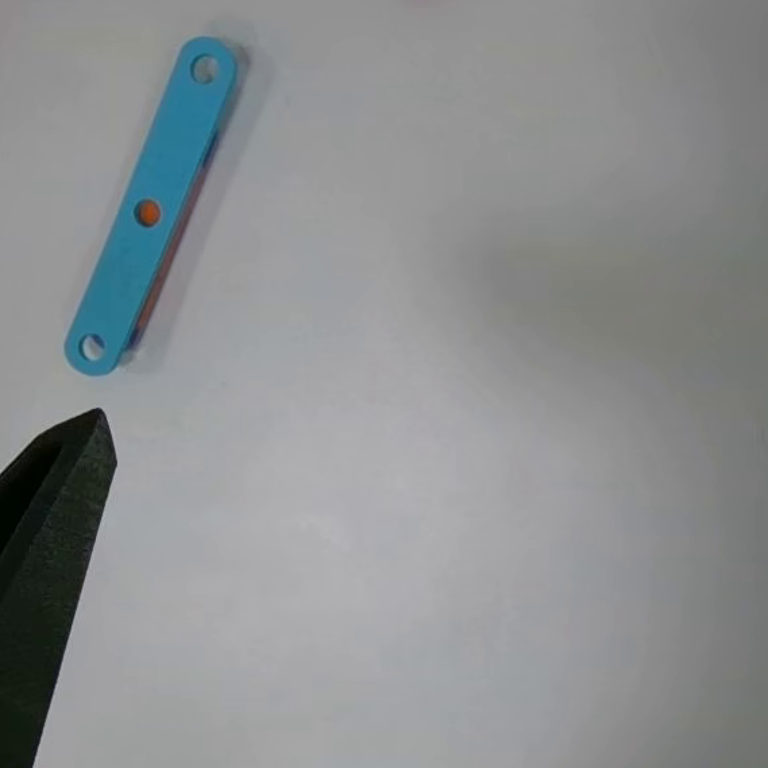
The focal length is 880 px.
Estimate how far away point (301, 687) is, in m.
0.328
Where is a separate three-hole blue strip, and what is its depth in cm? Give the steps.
Pixel: (199, 87)
Opposite edges: (88, 372), (219, 43)
Apparent size = √((219 - 88)² + (372 - 43)²) = 354 px
Physical size ≈ 11.8 cm
Distance = focal length · physical size / apparent size = 880 · 11.8 / 354 = 29.3 cm
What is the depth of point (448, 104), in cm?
28.9
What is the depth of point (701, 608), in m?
0.301
